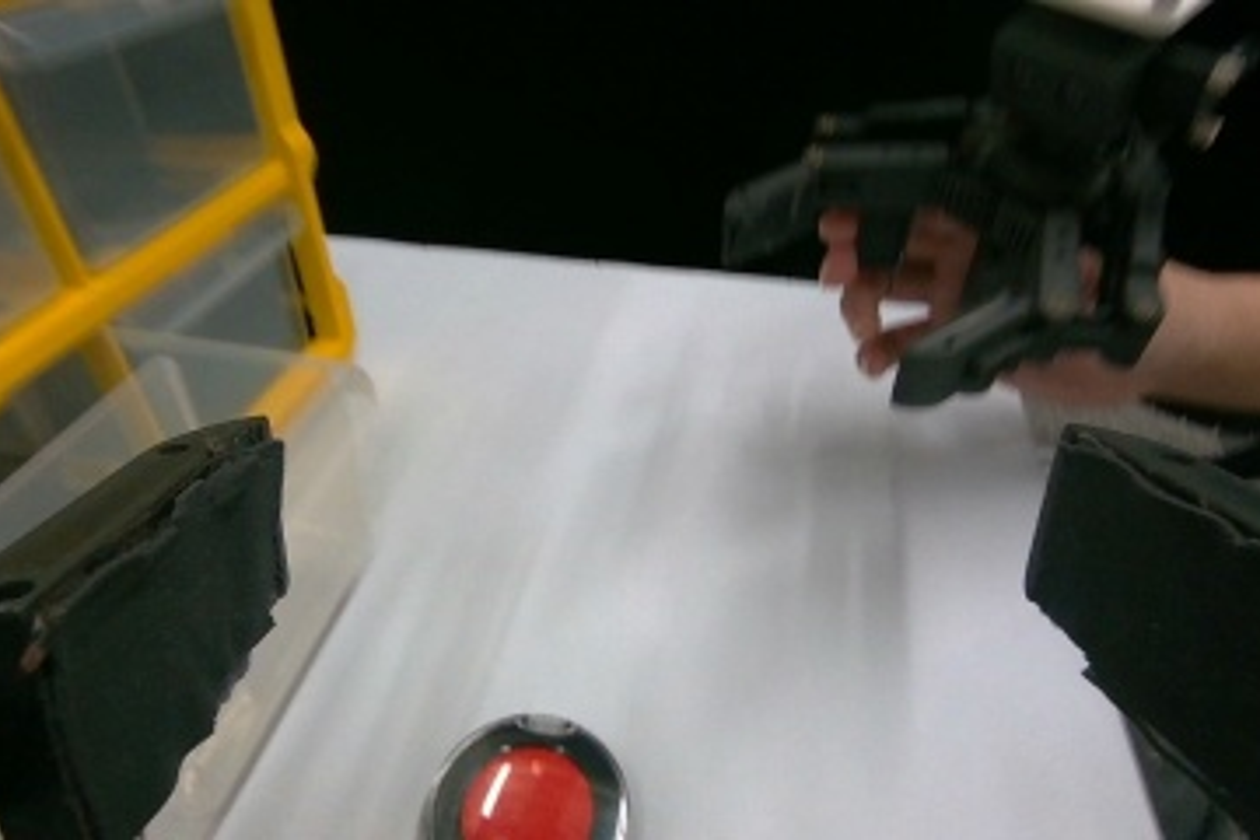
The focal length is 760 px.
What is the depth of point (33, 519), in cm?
21.8
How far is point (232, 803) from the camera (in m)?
0.24
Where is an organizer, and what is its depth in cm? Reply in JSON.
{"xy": [96, 299], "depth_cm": 25.7}
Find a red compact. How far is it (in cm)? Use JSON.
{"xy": [530, 785], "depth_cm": 23.4}
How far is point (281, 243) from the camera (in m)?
0.35
